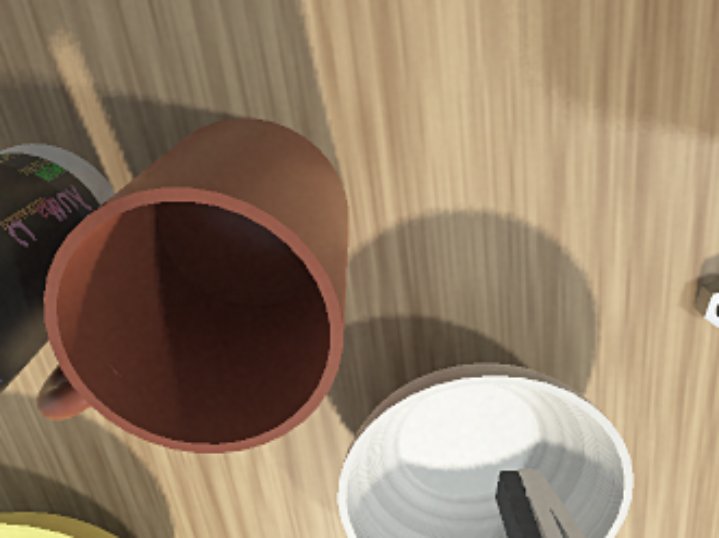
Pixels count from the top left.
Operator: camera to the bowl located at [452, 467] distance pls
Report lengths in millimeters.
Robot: Around 270 millimeters
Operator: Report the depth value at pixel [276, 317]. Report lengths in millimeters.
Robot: Around 228 millimeters
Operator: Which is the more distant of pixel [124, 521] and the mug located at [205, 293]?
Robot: Pixel [124, 521]
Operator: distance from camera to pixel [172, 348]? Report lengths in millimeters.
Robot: Around 198 millimeters
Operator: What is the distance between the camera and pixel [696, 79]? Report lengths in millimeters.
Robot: Around 215 millimeters
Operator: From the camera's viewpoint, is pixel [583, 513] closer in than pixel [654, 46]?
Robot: No
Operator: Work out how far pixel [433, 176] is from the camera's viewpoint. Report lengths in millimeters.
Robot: Around 227 millimeters
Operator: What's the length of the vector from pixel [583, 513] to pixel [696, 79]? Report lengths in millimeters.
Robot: Around 164 millimeters
